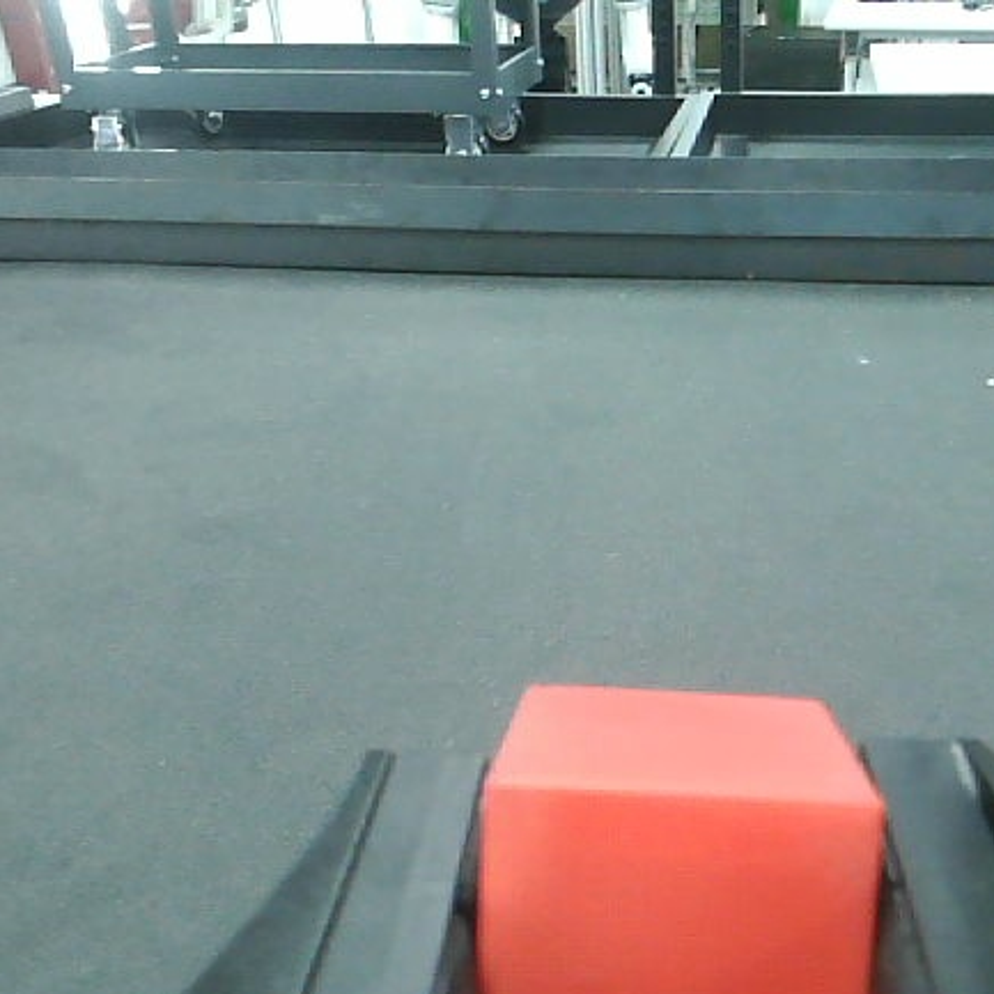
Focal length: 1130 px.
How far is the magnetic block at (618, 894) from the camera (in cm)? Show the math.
Physical size: about 3.1 cm
Edges: (480, 894), (875, 894)
Size in pixels = 875 - 480 = 395 px
Depth = focal length * physical size / size in pixels = 1130 * 3.1 / 395 = 8.9 cm
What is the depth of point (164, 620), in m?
0.577
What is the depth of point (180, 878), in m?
0.432
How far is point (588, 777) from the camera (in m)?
0.090
